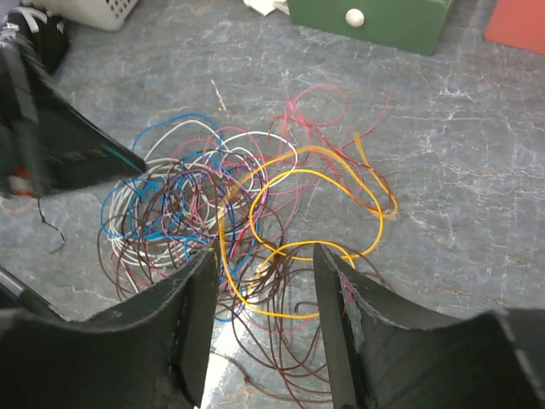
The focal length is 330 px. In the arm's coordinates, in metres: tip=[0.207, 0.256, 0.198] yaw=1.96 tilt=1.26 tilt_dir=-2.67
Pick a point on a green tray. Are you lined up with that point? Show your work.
Green tray: pixel (405, 25)
Spot straight below the gripper: (315, 298)
Gap right in the picture: about 0.119 m
Gap up in the picture: about 0.274 m
Picture right, in the arm's axes = (cos(yaw), sin(yaw)) = (cos(1.96), sin(1.96)) = (-0.379, 0.925)
Picture up, in the arm's axes = (-sin(yaw), cos(yaw)) = (-0.925, -0.379)
Move = gap right * picture right + gap up * picture up = 0.119 * (-0.379, 0.925) + 0.274 * (-0.925, -0.379) = (-0.299, 0.006) m
Target = tip + move = (0.207, 0.256) + (-0.299, 0.006) = (-0.092, 0.262) m
Length of the move = sqrt((-0.299)^2 + 0.006^2) = 0.299 m
Lined up (within 0.02 m)? 0.299 >= 0.02, so no
